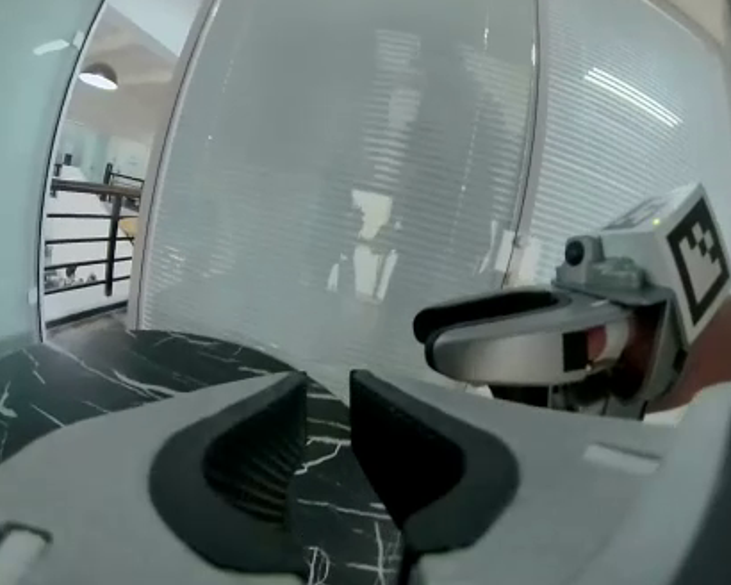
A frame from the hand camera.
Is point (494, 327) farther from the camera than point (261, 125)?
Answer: no
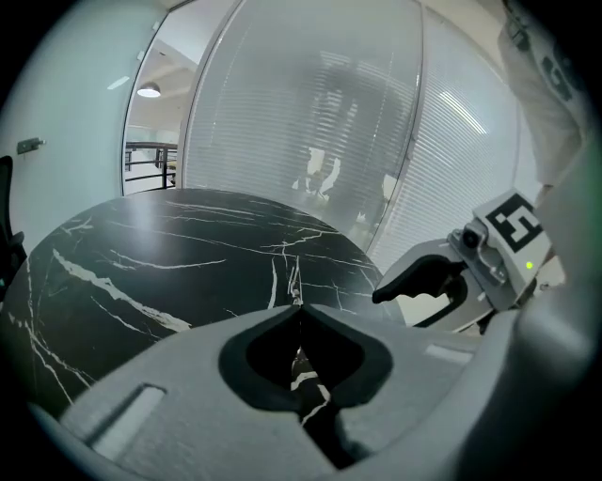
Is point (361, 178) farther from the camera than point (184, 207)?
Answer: yes
